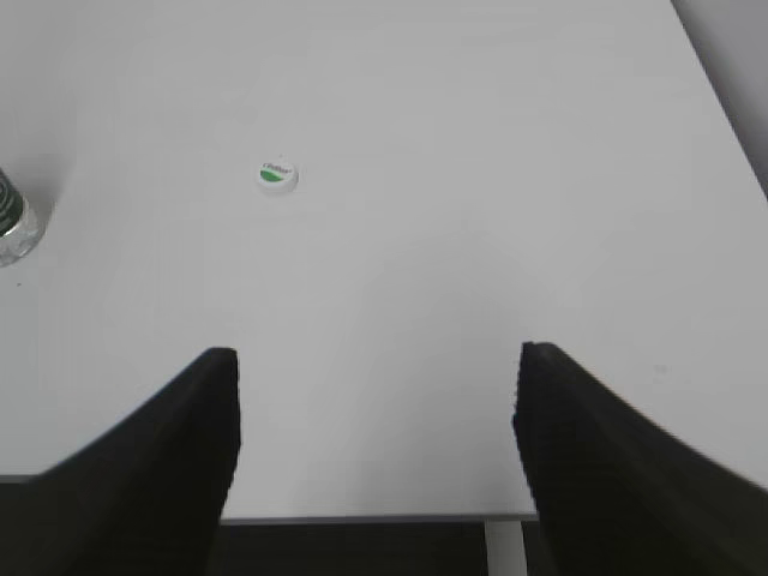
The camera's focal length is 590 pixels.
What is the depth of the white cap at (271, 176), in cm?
44.2
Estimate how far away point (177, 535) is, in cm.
8.7
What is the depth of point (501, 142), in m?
0.489
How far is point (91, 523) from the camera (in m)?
0.065
